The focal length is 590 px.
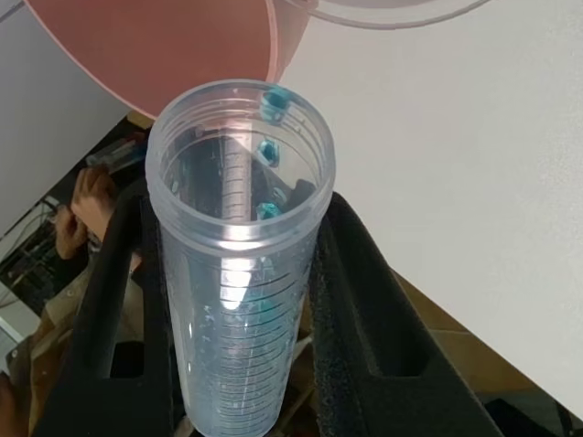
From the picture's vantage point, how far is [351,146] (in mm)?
337

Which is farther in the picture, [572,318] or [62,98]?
[62,98]

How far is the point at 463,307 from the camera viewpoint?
0.390 meters

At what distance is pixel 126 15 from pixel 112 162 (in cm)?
73.8

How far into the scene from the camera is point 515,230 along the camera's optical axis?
1.021ft

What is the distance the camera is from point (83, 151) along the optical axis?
73.3 cm

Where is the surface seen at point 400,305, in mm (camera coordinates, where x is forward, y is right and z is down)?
(95, 16, 13)

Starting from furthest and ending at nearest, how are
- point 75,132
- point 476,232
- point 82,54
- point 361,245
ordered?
1. point 75,132
2. point 476,232
3. point 82,54
4. point 361,245

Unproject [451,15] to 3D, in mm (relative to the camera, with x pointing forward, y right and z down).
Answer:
(238, 59, -77)

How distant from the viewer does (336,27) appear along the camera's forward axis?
279mm

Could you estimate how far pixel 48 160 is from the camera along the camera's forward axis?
65.0 cm

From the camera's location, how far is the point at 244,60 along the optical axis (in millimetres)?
255

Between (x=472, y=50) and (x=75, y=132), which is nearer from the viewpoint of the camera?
(x=472, y=50)

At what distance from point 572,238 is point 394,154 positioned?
8.9 centimetres

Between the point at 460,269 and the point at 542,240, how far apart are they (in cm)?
6.4

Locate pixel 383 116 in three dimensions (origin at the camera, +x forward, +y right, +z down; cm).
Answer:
(30.6, 4.4, -5.1)

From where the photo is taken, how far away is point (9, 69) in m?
0.447

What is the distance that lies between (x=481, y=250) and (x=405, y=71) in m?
0.115

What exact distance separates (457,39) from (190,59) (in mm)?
112

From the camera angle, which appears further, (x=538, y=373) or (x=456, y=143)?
(x=538, y=373)

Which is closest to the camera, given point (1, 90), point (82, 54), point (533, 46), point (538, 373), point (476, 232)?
point (533, 46)

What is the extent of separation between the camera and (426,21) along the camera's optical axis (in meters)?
0.225

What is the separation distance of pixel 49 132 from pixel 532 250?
486 mm
